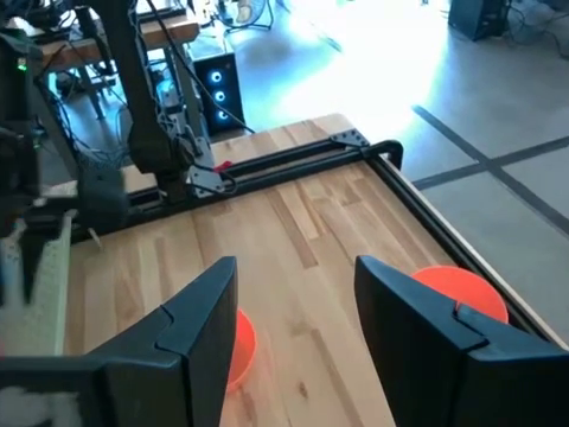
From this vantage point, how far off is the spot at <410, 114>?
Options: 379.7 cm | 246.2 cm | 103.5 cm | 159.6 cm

246.2 cm

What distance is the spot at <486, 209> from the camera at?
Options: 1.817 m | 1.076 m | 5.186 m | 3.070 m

1.817 m

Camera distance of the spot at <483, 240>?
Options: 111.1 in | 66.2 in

66.2 in

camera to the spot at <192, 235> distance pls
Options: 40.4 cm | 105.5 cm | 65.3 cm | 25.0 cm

65.3 cm

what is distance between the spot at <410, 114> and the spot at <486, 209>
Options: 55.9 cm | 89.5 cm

89.5 cm

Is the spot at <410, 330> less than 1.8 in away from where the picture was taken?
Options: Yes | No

No

